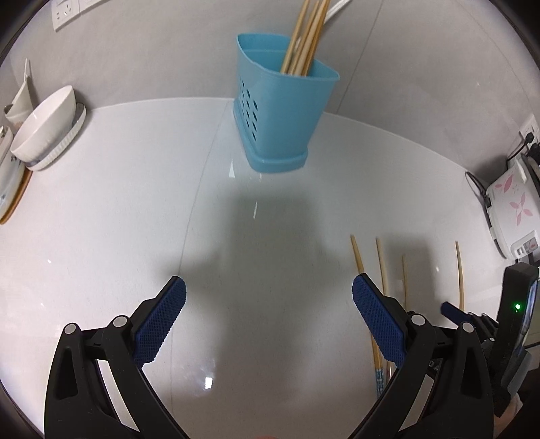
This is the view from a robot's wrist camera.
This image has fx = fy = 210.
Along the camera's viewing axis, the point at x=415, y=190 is 28.9 centimeters out.
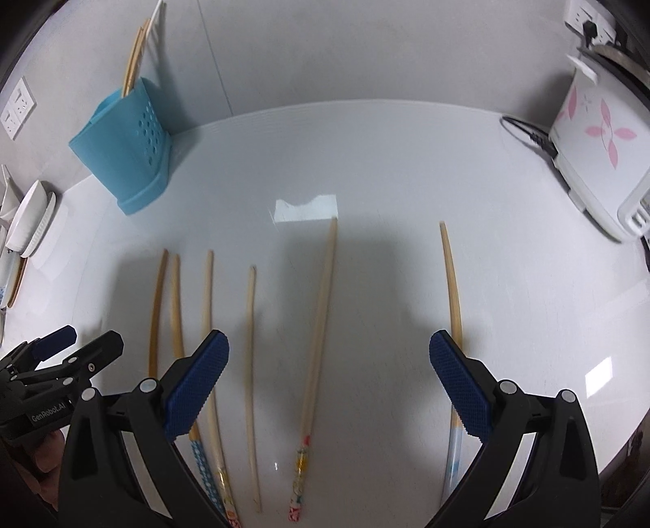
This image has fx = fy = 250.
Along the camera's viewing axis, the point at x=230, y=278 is 19.1 centimeters out.
